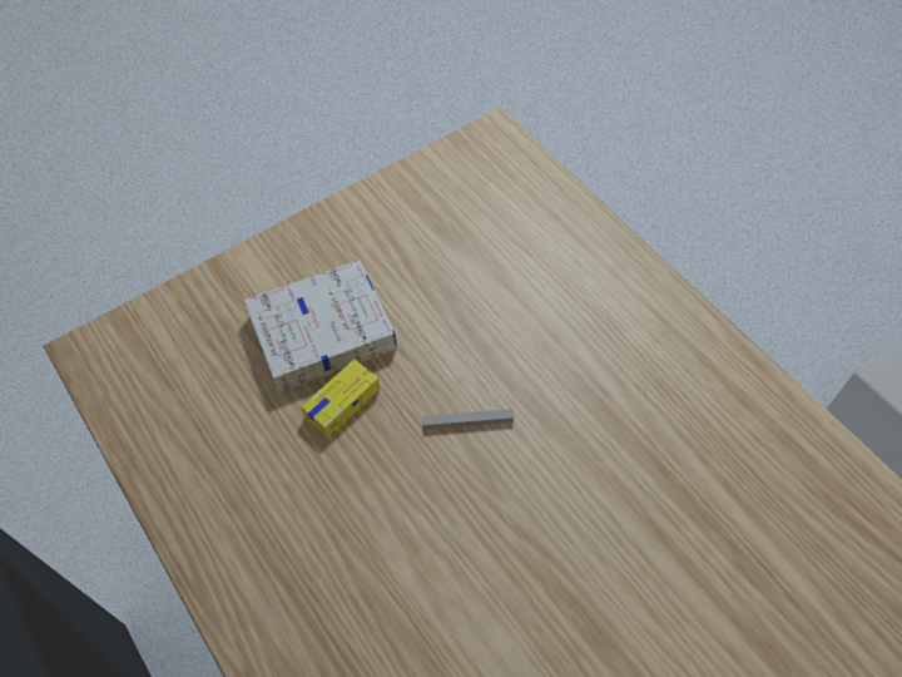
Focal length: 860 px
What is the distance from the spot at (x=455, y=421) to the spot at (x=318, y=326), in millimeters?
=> 208
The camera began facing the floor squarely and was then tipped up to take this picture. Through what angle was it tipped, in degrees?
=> 32
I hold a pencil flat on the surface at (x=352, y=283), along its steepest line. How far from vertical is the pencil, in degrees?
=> 90
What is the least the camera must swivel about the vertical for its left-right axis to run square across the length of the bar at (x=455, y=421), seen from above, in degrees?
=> 86
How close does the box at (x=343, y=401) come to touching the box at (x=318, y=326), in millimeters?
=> 8
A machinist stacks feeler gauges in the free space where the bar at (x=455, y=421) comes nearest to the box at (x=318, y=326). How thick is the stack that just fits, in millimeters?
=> 107
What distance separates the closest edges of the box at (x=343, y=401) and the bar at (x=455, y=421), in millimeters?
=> 69
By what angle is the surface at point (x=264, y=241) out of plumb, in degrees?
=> 90
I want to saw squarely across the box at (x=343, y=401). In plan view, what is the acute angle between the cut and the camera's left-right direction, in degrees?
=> 43
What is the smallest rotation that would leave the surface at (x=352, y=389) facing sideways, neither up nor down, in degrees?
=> 89
